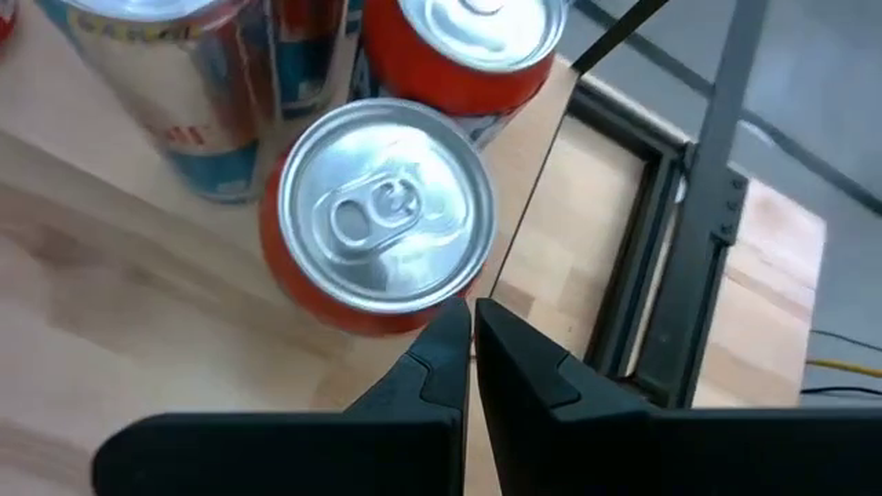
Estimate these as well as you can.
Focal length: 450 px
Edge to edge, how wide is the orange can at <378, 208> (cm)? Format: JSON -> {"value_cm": 5.4}
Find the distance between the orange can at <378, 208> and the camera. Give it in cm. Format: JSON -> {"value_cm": 10.9}
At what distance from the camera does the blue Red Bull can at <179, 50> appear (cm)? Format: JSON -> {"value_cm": 10.1}
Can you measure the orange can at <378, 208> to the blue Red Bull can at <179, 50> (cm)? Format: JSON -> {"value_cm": 5.7}
